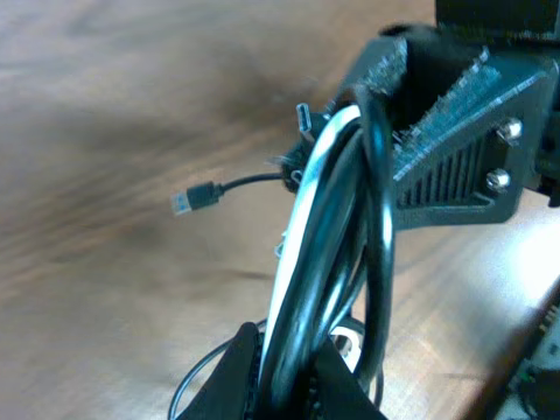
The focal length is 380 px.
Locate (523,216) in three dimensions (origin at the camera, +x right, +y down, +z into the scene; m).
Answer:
(0.350, 0.009, 0.538)

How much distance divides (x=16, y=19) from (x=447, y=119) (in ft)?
1.704

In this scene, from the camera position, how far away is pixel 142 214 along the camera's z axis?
0.391 meters

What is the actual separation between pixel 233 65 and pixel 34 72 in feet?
0.754

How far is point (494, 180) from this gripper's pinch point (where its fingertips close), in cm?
9.6

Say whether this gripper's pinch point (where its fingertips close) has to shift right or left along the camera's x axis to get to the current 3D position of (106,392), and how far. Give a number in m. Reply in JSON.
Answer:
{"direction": "left", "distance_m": 0.148}

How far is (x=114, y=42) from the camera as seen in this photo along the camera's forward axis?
46.4 cm

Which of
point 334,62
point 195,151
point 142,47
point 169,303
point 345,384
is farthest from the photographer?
point 334,62

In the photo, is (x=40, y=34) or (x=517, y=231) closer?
(x=40, y=34)

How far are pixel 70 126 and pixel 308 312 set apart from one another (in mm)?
418

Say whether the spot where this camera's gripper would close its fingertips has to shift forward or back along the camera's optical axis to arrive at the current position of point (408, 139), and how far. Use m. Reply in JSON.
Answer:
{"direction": "forward", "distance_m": 0.022}

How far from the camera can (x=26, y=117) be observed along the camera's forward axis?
0.397m

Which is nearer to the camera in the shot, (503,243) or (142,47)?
(142,47)

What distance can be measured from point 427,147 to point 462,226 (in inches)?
17.09

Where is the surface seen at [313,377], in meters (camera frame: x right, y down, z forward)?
(0.006, 0.032, 0.073)

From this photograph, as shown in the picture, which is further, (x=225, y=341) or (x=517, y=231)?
(x=517, y=231)

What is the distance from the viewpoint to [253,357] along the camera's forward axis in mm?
77

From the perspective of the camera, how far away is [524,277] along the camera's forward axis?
0.496m

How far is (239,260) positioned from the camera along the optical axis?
1.310ft

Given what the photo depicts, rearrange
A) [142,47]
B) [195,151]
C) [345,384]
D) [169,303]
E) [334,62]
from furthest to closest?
1. [334,62]
2. [142,47]
3. [195,151]
4. [169,303]
5. [345,384]

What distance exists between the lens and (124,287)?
0.358m

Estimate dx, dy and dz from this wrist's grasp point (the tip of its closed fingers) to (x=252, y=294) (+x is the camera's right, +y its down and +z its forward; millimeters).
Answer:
(-28, 53, 293)

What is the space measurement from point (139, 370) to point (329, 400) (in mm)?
325

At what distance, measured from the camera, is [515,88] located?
11.8cm

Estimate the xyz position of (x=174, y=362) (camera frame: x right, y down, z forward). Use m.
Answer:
(-0.096, 0.139, 0.346)

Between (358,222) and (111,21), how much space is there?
51.3 centimetres

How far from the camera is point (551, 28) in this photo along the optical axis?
143 millimetres
